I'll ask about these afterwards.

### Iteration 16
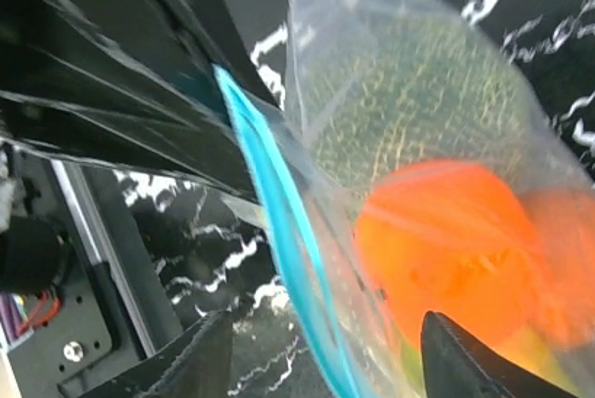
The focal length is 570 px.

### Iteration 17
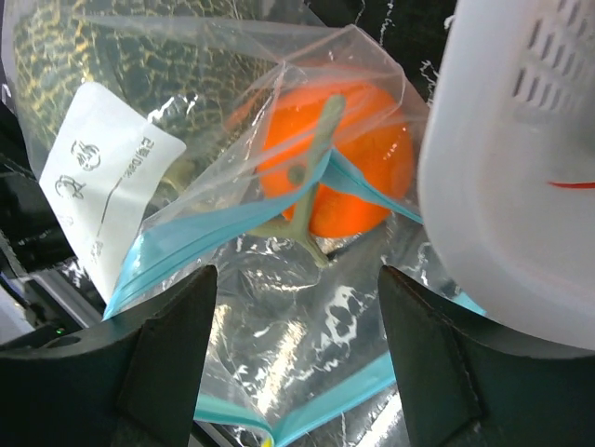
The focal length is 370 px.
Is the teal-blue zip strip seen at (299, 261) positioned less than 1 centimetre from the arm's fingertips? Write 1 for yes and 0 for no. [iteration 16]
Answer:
0
